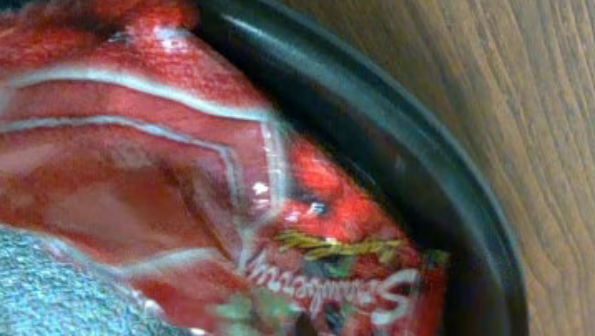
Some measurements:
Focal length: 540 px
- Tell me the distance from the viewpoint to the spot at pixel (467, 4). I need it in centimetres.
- Roughly 13.1 centimetres.
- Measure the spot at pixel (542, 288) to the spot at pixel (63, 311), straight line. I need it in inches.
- Close to 6.8 inches.
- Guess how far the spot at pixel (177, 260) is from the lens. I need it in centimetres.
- That's 11.3 centimetres.
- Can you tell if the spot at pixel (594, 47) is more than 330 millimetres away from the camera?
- Nope.
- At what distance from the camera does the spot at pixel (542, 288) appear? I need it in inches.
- Its depth is about 8.2 inches.
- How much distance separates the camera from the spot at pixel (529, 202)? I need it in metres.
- Around 0.180 metres.
